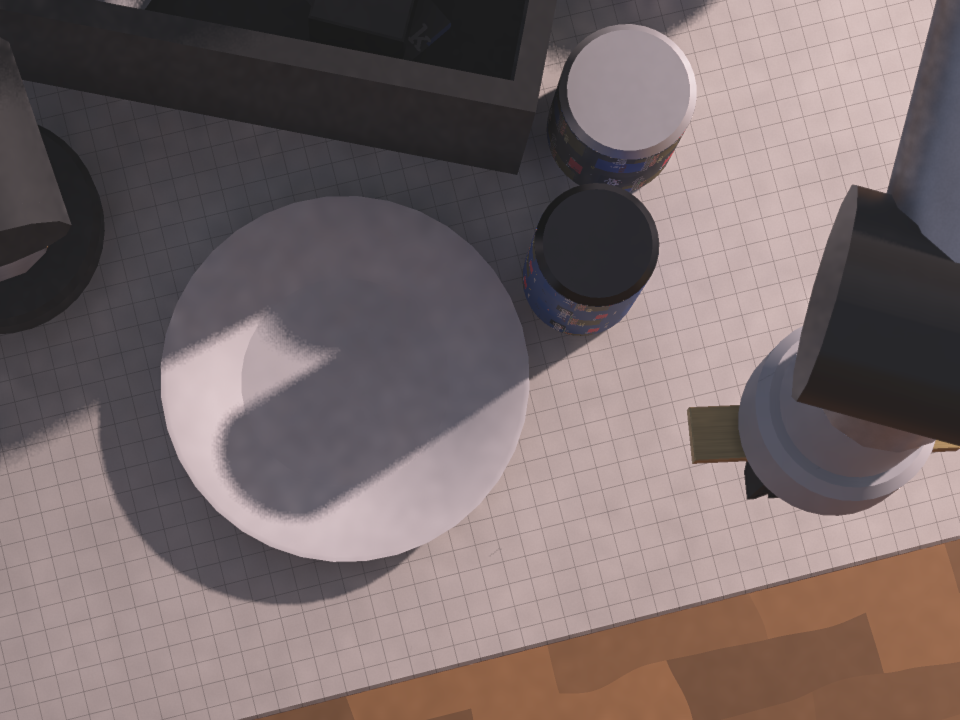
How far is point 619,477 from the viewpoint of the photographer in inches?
66.11

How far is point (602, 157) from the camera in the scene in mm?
1602

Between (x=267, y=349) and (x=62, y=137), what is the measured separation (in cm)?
16.8

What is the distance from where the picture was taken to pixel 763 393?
1.190 meters

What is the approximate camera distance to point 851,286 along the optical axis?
1032 mm

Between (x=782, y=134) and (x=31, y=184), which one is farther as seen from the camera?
(x=782, y=134)

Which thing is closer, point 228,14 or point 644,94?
point 644,94

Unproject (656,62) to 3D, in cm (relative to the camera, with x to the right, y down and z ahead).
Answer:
(9.4, -15.9, 159.8)

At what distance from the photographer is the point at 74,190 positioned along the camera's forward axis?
165.1 centimetres

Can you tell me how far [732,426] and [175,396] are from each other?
1.672 ft

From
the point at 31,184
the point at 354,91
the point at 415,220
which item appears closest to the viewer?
the point at 31,184

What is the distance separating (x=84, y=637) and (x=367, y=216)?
0.282 meters

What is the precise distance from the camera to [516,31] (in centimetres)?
170.6

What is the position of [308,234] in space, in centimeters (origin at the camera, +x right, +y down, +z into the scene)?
(-9.6, -7.0, 167.4)

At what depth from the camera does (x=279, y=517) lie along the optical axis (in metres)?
1.653

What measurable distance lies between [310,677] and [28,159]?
360 millimetres

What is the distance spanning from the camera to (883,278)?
1.032 metres

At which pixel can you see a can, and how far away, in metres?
(589, 258), 1.571 metres
